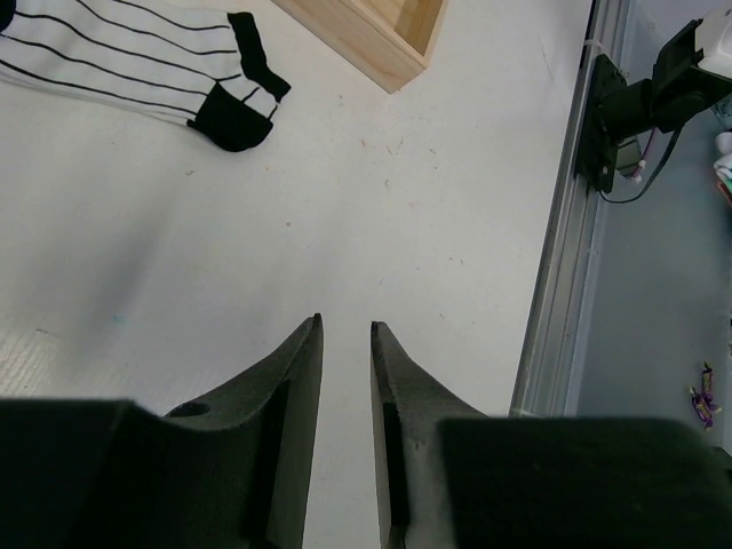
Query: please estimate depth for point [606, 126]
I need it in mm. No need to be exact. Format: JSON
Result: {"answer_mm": 578}
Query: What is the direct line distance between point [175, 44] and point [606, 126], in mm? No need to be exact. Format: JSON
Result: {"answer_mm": 525}
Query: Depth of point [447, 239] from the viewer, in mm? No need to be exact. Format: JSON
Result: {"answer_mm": 422}
